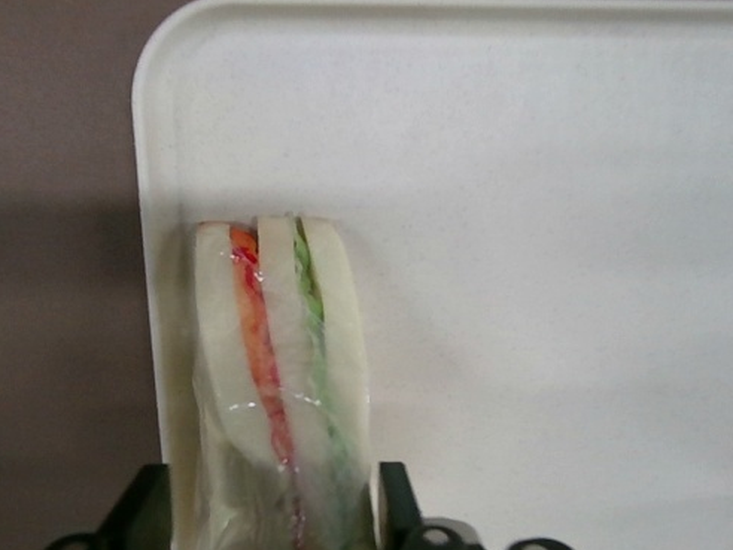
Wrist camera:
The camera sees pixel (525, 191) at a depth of 215mm.
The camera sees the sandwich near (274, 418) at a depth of 156mm.
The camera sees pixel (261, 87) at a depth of 201mm.
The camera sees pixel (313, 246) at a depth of 191mm.
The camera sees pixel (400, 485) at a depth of 140mm.
